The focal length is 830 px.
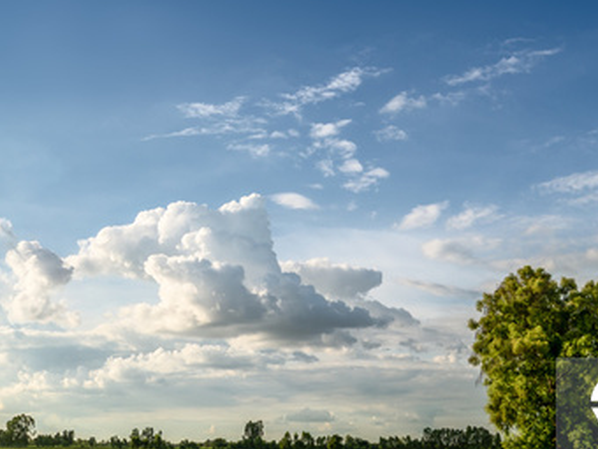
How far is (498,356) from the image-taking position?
51.9 meters

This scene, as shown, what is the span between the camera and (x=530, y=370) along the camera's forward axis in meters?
50.0

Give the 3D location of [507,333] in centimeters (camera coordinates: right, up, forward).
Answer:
(1320, -692, 5291)

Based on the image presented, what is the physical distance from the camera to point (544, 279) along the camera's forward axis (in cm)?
5153

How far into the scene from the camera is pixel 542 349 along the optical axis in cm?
4963

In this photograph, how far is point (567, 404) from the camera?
48.1 m

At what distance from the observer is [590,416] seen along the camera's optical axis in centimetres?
4717

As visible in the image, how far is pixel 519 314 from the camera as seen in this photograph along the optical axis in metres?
52.0

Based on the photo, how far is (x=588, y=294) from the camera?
5119 centimetres

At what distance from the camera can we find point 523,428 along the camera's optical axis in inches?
1983

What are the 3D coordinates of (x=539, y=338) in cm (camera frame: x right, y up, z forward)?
(1409, -672, 4905)
